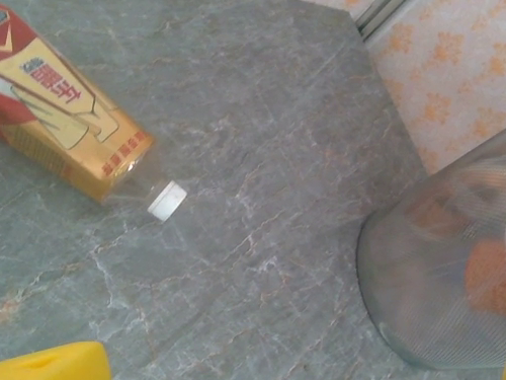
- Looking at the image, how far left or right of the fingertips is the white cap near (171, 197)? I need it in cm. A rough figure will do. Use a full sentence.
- Seen from the wrist camera, the white cap near (171, 197) is offset from the fingertips by 10 cm left.
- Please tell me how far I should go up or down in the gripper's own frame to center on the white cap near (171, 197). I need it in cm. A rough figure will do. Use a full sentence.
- The gripper's vertical error to the white cap near (171, 197), expressed in its own frame, is 5 cm down.
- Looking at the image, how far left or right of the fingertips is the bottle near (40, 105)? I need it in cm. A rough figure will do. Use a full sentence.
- Seen from the wrist camera, the bottle near (40, 105) is offset from the fingertips by 17 cm left.
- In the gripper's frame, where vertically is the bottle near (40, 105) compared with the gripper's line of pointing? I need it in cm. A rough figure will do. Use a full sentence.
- Seen from the wrist camera, the bottle near (40, 105) sits off the gripper axis vertically, at 2 cm up.
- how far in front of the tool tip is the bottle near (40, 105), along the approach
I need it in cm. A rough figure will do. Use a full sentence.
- Along where the gripper points, the separation between its tips and the bottle near (40, 105) is 19 cm.
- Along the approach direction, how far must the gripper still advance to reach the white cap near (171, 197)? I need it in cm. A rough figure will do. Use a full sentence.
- The gripper's remaining advance to be level with the white cap near (171, 197) is 21 cm.
